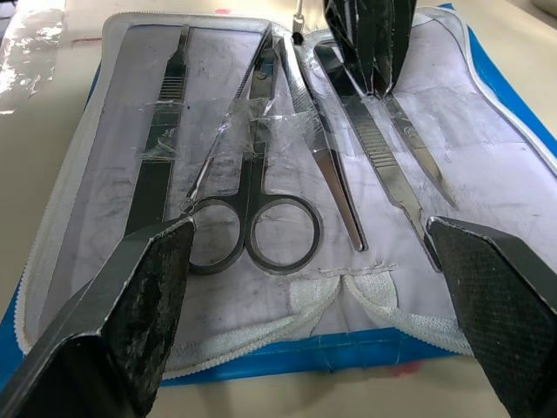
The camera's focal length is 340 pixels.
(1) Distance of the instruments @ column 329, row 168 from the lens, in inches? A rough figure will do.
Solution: 5 in
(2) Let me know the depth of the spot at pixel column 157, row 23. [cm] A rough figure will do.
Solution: 16 cm
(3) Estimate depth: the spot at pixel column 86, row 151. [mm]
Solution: 116 mm
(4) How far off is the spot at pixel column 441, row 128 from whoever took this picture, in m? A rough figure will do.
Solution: 0.13 m
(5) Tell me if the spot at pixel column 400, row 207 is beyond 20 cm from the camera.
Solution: no
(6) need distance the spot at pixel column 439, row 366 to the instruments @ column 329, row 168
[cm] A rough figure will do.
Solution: 7 cm
